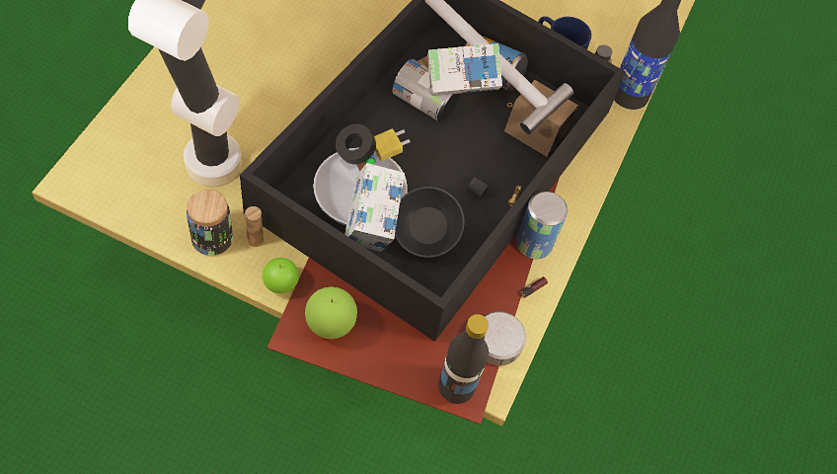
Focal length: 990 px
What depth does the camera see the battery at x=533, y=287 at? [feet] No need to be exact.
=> 6 ft.
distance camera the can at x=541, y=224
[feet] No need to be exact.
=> 5 ft.
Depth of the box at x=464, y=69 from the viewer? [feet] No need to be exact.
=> 6 ft.
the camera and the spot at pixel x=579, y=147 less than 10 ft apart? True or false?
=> True.
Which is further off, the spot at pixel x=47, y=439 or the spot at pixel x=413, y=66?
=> The spot at pixel x=47, y=439.
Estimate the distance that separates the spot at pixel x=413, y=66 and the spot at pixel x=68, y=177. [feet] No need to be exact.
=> 2 ft.
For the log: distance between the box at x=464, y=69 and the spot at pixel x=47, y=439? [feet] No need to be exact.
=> 4 ft.
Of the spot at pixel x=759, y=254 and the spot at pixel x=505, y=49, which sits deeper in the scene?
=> The spot at pixel x=759, y=254.
